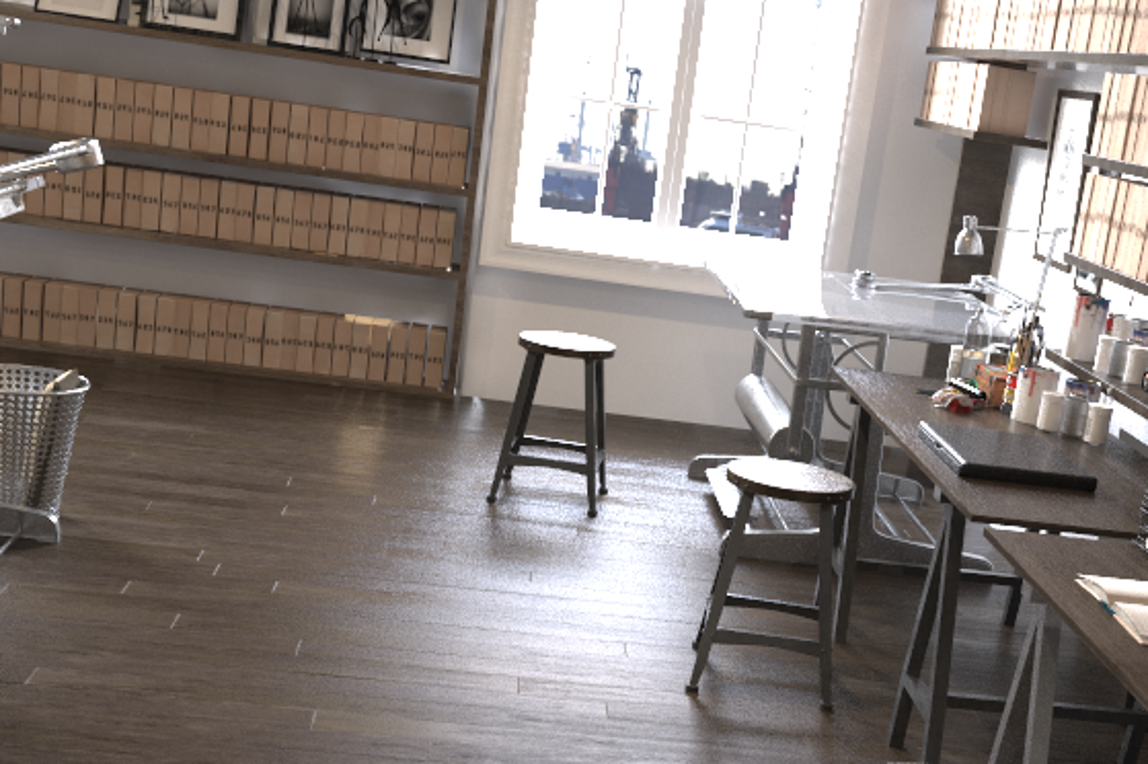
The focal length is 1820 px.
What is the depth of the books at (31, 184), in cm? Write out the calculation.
Edge pixels: (14, 150), (39, 215)
Physical size ≈ 26.2 cm
Apparent size = √((39 − 14)² + (215 − 150)²) = 70 px
Distance from the camera = focal length × physical size / apparent size = 1820 × 26.2 / 70 = 681.2 cm
